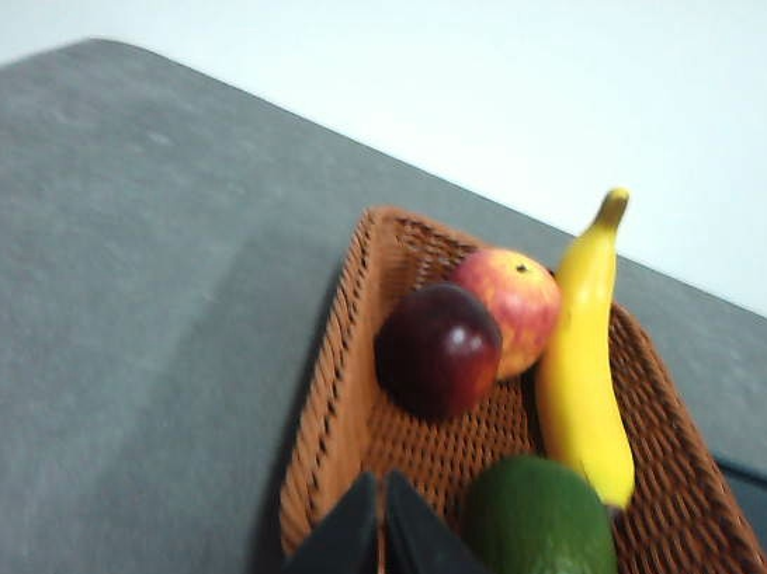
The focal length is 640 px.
Q: The banana seen at (x=580, y=371) sideways from the fingers: how far?
[1] 10.8 cm left [2] 10.8 cm right
A: 2
Q: Determine whether the wicker basket seen at (x=330, y=423) is positioned to the right of the gripper in the frame.
[1] Yes [2] No
A: 2
Q: Distance of the wicker basket seen at (x=330, y=423) from the lens?
[1] 21.9 cm [2] 11.3 cm [3] 5.8 cm [4] 3.0 cm
A: 1
